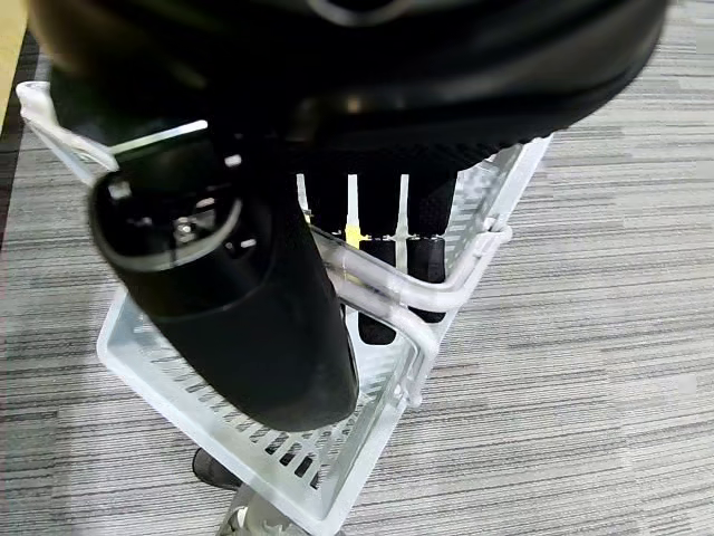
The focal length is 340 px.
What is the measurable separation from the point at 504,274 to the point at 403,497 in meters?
0.456

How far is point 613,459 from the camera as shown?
0.596 m

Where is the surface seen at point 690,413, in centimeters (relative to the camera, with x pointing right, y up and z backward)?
(63.6, -25.7, -62.8)

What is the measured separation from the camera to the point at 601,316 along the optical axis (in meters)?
0.676

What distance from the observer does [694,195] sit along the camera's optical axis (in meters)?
0.783

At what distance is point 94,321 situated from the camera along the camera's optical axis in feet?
1.992

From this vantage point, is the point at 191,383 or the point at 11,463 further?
the point at 11,463

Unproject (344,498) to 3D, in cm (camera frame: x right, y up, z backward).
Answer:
(-0.9, -16.4, -25.0)

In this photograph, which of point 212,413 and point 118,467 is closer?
point 212,413

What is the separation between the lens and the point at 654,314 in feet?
2.248

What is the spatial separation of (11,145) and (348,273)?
955 mm

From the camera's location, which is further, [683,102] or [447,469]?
[683,102]

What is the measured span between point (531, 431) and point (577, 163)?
0.611 meters

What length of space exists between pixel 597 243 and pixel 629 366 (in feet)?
0.846

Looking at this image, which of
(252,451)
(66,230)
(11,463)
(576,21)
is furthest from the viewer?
(66,230)

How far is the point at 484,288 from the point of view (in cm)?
67.7

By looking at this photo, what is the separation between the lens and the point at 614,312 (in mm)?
681

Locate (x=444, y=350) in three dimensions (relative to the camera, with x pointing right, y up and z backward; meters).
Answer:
(0.168, -0.135, -0.634)

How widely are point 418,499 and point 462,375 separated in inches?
8.62

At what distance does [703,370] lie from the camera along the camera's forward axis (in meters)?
0.656

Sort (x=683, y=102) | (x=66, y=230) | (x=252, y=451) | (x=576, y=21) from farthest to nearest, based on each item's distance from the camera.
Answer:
(x=683, y=102) > (x=66, y=230) > (x=252, y=451) > (x=576, y=21)

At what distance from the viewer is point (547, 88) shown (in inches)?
1.96

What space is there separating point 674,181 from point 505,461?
771 mm
